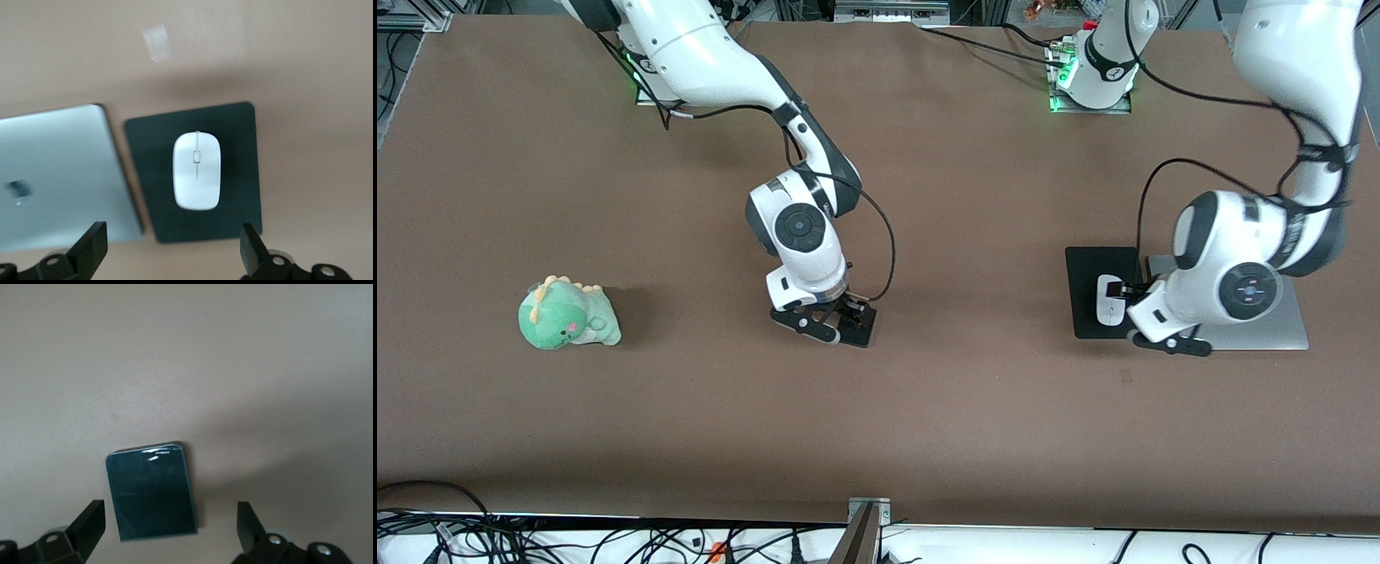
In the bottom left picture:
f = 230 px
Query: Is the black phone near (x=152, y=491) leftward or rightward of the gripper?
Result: left
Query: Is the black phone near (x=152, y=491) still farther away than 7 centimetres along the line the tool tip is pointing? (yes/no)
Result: No.
